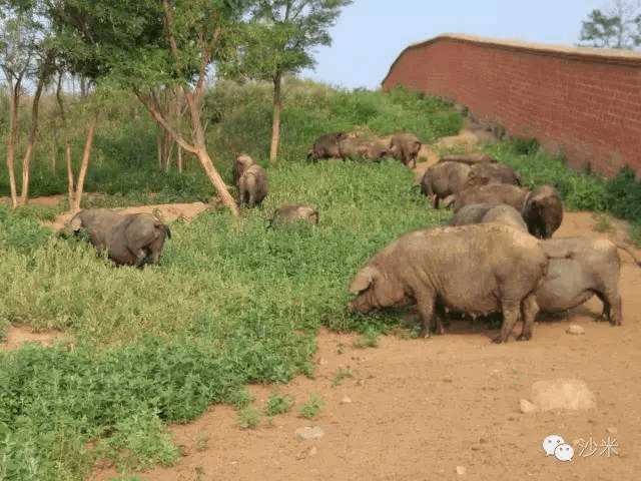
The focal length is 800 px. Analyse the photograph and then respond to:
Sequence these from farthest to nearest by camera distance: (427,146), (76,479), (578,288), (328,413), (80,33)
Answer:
1. (427,146)
2. (80,33)
3. (578,288)
4. (328,413)
5. (76,479)

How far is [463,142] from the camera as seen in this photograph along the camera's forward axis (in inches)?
942

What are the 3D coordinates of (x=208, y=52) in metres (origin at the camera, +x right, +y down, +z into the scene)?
(-2.27, -3.81, 16.30)

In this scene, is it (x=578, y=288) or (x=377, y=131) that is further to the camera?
(x=377, y=131)

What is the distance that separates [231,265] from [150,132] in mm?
15471

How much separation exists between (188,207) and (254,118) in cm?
1113

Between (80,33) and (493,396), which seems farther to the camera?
(80,33)

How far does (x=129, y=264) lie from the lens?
1137 centimetres

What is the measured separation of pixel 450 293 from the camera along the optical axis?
28.7 feet

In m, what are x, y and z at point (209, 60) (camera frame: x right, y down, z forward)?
(-2.32, -3.77, 16.86)

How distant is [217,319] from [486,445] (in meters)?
3.76

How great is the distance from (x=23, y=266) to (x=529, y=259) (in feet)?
20.4

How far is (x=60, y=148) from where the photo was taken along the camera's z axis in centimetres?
2425

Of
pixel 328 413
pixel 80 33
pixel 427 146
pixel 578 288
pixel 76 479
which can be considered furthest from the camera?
pixel 427 146

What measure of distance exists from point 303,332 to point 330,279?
1681 millimetres

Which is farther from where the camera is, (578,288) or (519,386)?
(578,288)

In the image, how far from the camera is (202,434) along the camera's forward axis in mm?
6457

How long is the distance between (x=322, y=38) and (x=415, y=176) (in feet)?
16.6

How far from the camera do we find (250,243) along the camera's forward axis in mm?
12242

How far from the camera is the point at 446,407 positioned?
6.69m

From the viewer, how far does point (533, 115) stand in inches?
853

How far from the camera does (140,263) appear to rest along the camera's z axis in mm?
11203

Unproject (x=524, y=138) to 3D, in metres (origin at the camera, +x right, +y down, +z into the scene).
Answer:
(5.59, -2.79, 22.05)
